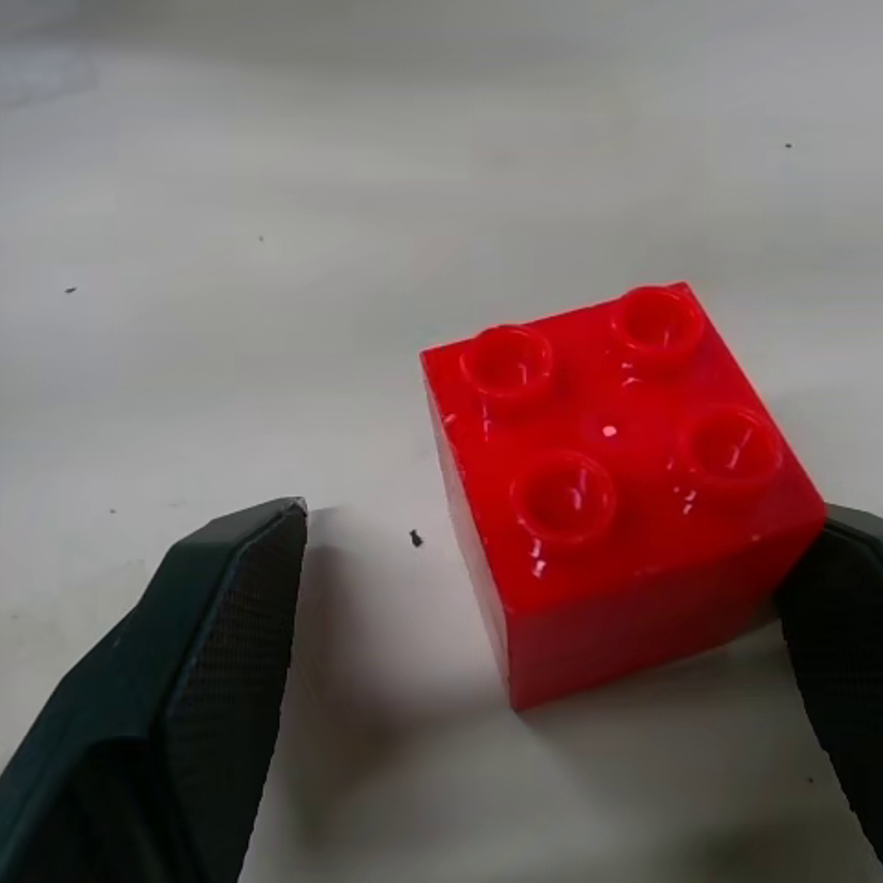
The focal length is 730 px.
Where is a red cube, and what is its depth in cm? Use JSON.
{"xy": [619, 479], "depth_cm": 7.3}
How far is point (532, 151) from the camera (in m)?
0.144
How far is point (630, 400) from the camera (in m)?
0.079
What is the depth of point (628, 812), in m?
0.083
